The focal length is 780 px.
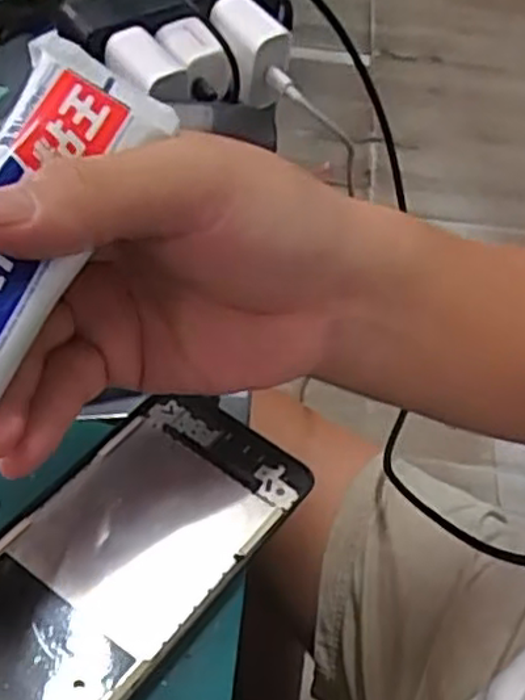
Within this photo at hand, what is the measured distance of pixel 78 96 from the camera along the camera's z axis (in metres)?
0.234

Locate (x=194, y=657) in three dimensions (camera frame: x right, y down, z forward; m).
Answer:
(-0.022, 0.103, 0.245)

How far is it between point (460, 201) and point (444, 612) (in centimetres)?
131.8

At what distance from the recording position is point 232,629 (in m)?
0.251

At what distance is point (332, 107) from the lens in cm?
179.0

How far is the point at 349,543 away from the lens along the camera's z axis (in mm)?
568

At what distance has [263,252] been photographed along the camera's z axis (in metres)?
0.240

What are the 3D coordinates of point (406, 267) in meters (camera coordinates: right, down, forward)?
(0.051, -0.027, 0.307)

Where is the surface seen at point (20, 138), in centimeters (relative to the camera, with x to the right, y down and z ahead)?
(-6.6, -5.5, 22.0)

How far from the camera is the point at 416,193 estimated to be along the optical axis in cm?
173.7

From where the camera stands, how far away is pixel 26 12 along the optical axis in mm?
519

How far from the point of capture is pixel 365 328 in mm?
287

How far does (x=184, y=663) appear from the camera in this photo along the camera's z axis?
0.244m
